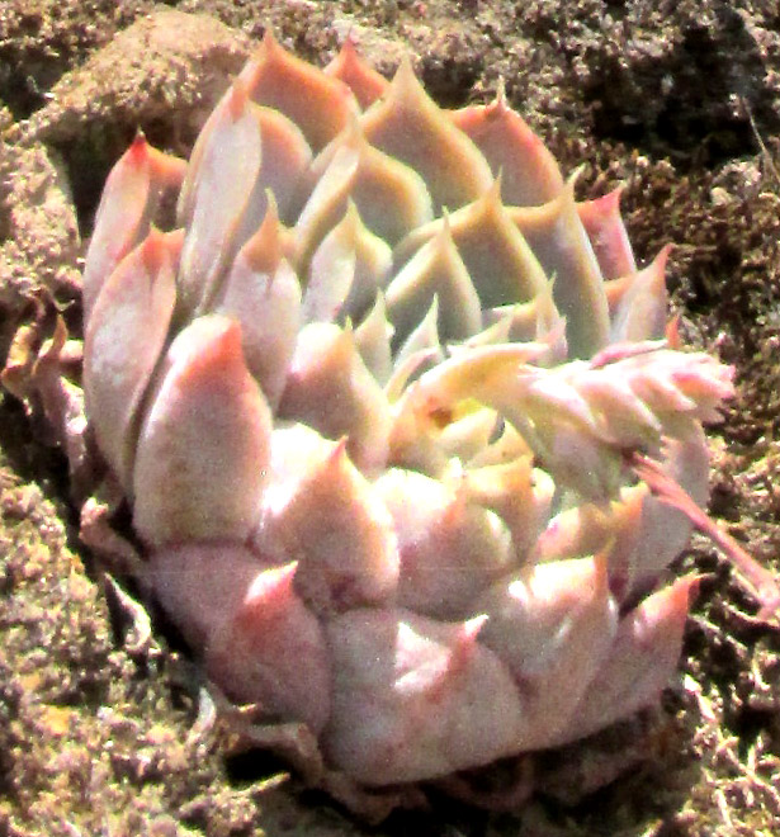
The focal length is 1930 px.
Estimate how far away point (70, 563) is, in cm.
25.9
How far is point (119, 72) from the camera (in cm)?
28.8
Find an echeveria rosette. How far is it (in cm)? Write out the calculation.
Pixel: (393, 422)
Endpoints: (236, 83), (551, 742)
Apparent size = √((551 - 236)² + (742 - 83)²) = 730 px
Physical size ≈ 9.6 cm
Depth = focal length · physical size / apparent size = 1930 · 9.6 / 730 = 25.4 cm
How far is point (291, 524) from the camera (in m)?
0.245
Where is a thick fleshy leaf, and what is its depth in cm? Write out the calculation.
Pixel: (127, 344)
Endpoints: (119, 481), (152, 230)
Apparent size = √((152 - 119)² + (481 - 230)²) = 253 px
Physical size ≈ 3.3 cm
Depth = focal length · physical size / apparent size = 1930 · 3.3 / 253 = 25.2 cm
